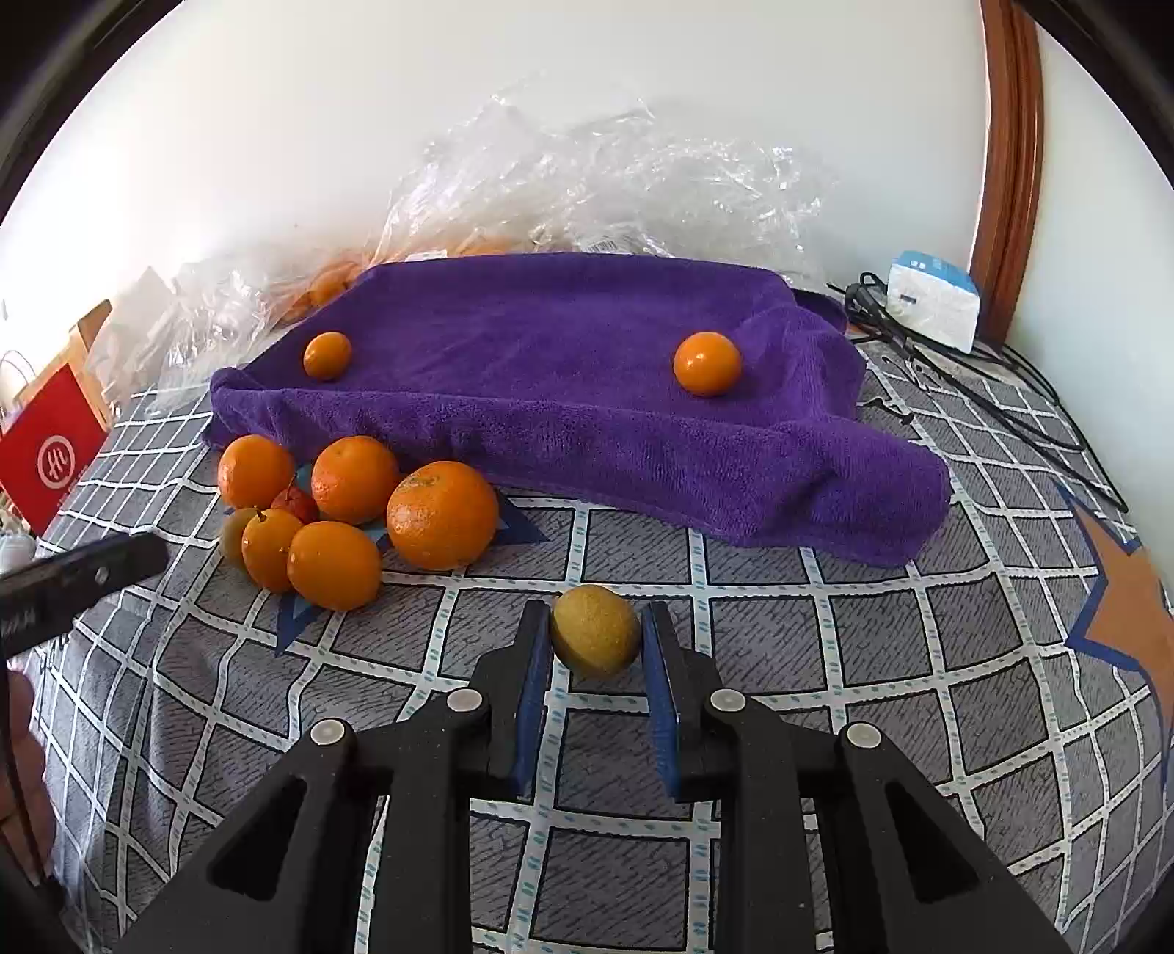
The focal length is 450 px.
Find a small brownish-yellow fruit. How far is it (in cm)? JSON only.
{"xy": [596, 627], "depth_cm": 10.8}
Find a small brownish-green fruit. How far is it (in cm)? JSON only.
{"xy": [234, 525], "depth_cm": 14.6}
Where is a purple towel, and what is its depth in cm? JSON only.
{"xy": [532, 369], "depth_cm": 24.4}
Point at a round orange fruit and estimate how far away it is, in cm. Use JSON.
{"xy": [442, 514], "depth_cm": 14.2}
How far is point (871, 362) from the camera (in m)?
0.243
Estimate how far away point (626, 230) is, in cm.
32.8
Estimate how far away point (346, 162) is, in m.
0.359
